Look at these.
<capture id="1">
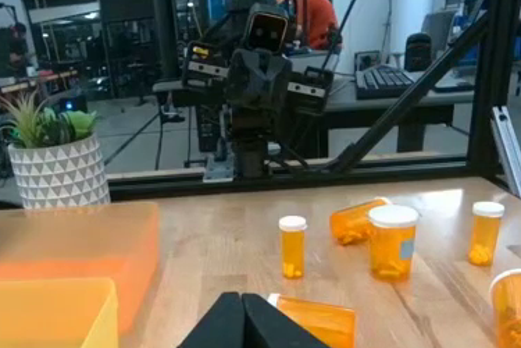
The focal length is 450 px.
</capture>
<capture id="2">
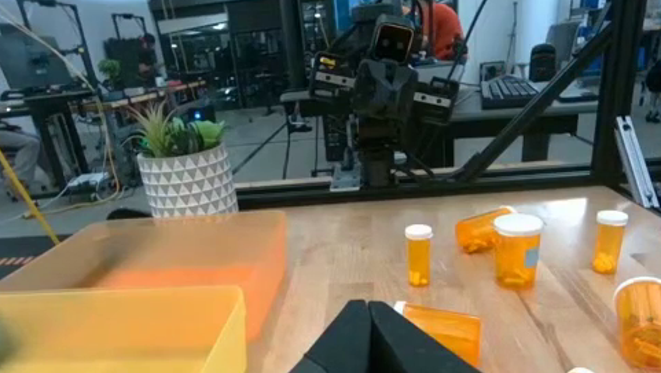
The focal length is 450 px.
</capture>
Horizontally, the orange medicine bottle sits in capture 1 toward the right.
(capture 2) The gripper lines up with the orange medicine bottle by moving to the right.
